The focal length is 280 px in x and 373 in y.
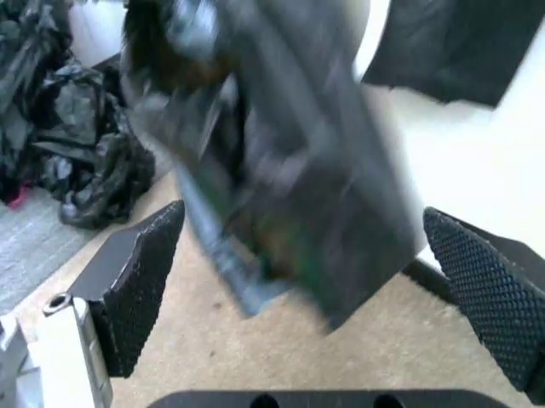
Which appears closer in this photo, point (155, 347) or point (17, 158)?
point (155, 347)

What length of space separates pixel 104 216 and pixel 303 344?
0.533 meters

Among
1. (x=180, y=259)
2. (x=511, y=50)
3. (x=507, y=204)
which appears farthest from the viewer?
(x=180, y=259)

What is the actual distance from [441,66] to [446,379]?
0.433m

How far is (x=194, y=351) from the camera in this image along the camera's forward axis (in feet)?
1.807

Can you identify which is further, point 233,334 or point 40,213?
point 40,213

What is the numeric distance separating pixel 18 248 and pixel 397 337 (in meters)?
0.915

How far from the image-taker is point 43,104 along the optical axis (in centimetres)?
74.8

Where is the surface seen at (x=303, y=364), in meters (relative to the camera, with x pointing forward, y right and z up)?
(0.542, 0.068, -0.237)

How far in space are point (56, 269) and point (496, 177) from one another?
918 millimetres

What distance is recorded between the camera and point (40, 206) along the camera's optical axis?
76.0cm

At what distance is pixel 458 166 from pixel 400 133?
10.4 cm

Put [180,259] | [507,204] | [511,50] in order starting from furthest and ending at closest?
1. [180,259]
2. [507,204]
3. [511,50]

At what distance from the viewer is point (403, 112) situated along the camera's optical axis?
19.31 inches

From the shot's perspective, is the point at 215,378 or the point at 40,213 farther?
the point at 40,213

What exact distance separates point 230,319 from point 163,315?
0.144 meters

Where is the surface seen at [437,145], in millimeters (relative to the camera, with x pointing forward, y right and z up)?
(477, 294, 78)

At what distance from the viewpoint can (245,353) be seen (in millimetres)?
552

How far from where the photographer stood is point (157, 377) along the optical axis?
52.1 cm

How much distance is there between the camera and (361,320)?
59.2 cm

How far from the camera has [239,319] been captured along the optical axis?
59.0 cm

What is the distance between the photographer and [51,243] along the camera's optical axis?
69.4 centimetres

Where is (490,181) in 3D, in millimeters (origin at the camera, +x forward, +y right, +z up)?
(447, 366, 29)
